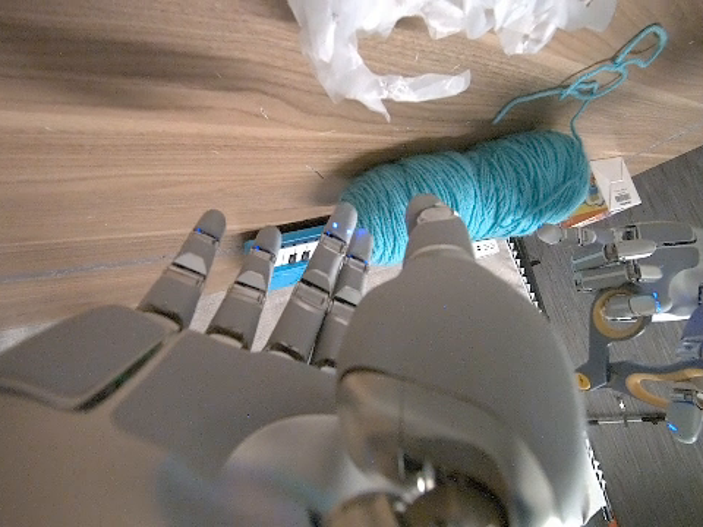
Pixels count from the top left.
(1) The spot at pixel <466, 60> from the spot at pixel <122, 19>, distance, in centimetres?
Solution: 21.9
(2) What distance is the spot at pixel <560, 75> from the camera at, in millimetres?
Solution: 311
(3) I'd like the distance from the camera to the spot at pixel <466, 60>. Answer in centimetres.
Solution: 25.1
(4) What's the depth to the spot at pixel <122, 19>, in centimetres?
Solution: 14.5
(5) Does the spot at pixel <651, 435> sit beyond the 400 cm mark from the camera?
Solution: no
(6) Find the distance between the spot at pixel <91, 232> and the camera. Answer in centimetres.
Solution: 30.1
